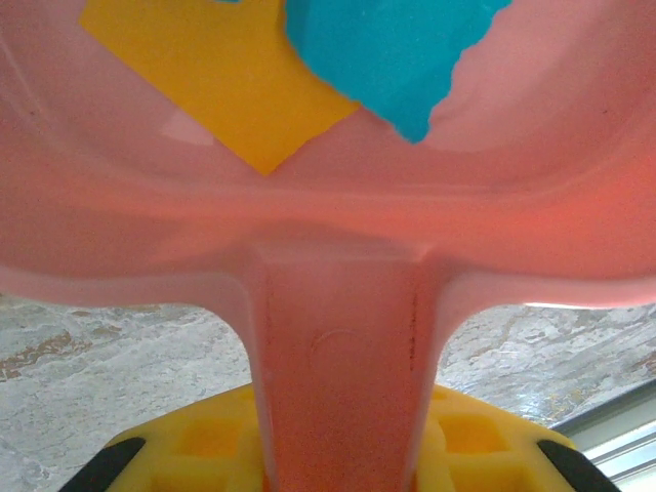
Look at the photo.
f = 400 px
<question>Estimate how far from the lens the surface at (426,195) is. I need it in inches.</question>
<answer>Its depth is about 3.0 inches.</answer>
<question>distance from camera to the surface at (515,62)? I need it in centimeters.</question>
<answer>It's 7.6 centimeters away.</answer>
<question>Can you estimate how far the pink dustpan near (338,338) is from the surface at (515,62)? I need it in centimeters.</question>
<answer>About 6.2 centimeters, straight-line.</answer>
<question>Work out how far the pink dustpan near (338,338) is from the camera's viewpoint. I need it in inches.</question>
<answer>2.2 inches or so.</answer>
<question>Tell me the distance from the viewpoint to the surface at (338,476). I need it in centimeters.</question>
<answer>That's 6.2 centimeters.</answer>
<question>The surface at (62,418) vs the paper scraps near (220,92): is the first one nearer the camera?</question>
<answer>no</answer>
